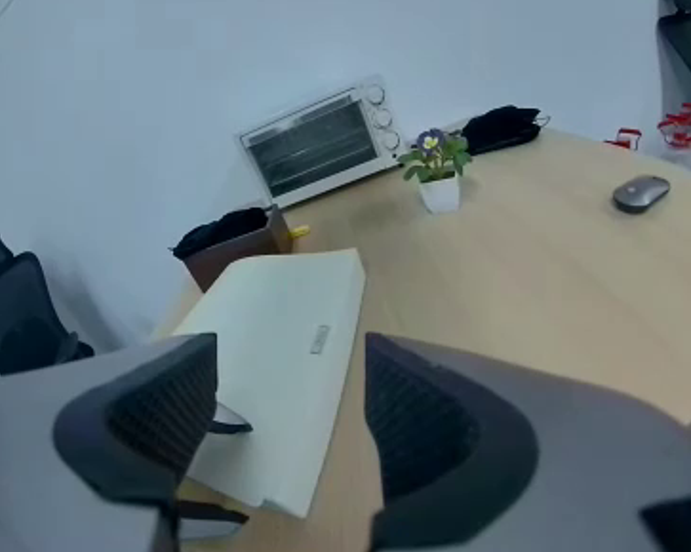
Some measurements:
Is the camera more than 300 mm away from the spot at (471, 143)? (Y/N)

Y

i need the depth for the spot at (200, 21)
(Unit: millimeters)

I'd say 624 mm.

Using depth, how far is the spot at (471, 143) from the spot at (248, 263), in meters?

It comes to 0.645 m.

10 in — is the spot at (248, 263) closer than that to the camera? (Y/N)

N

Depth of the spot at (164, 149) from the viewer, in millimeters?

Somewhere near 870 mm.

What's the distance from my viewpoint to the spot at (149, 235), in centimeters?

I'd say 107.4 cm.

